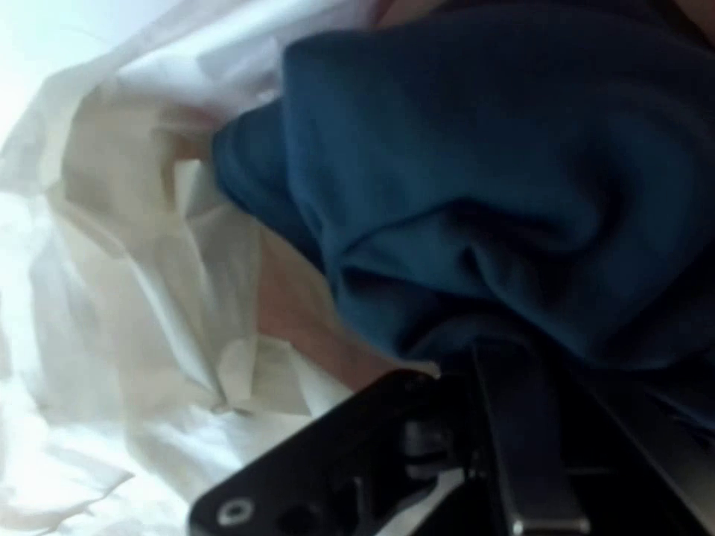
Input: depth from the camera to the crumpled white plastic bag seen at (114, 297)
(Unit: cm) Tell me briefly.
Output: 15.9 cm from the camera.
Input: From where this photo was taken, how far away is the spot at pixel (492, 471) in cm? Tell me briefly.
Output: 8.6 cm.
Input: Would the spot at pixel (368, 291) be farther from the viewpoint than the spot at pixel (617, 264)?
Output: yes
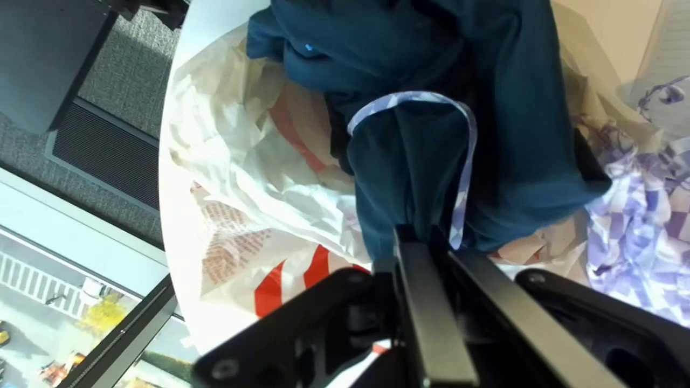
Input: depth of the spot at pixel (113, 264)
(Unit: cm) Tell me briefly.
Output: 138.5 cm from the camera.
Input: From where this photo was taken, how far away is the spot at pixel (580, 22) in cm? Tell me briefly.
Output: 31.3 cm.
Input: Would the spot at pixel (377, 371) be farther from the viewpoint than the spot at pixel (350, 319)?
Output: no
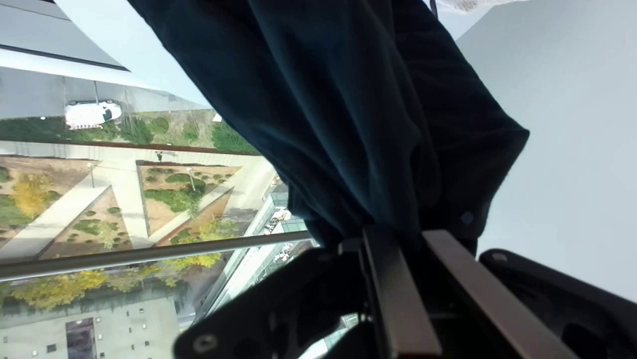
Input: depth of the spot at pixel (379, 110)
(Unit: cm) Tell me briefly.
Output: 13.5 cm from the camera.
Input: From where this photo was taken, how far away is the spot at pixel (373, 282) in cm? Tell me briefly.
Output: 10.0 cm.
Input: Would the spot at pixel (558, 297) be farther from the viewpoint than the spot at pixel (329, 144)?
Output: no
